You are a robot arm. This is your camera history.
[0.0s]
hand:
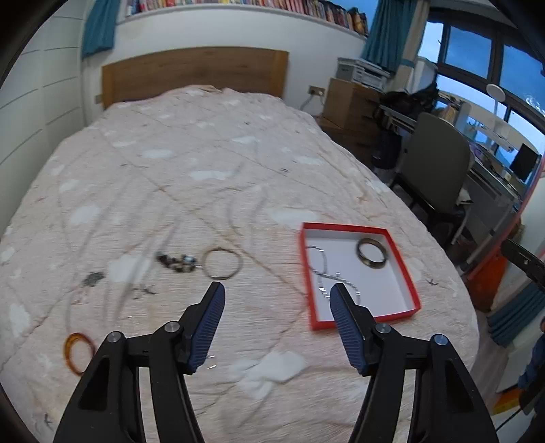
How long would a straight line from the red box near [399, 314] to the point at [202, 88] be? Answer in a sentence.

I get 157.9 cm.

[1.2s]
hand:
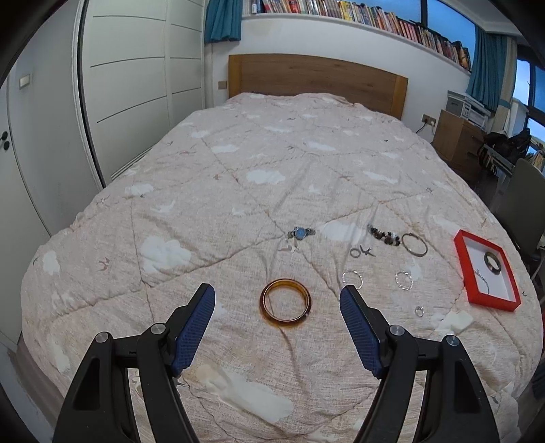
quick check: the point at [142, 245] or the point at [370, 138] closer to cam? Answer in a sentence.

The point at [142, 245] is closer.

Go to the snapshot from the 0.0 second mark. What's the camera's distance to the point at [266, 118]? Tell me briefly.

Approximately 100.2 cm.

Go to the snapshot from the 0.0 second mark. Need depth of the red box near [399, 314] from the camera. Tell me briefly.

About 28.8 cm.

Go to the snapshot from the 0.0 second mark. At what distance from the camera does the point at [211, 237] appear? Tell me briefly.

39.2 cm from the camera.

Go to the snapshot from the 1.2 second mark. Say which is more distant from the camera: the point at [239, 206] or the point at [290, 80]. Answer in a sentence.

That would be the point at [290, 80].

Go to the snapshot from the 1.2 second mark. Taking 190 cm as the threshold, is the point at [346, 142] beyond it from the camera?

no

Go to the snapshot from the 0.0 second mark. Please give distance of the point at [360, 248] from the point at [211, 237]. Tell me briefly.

Close to 30.9 cm.

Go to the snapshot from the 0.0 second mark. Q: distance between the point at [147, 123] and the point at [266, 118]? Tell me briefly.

64.2 cm

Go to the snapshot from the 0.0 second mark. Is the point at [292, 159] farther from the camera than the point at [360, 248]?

yes

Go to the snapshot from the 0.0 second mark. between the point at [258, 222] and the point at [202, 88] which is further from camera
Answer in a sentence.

The point at [202, 88] is deeper.

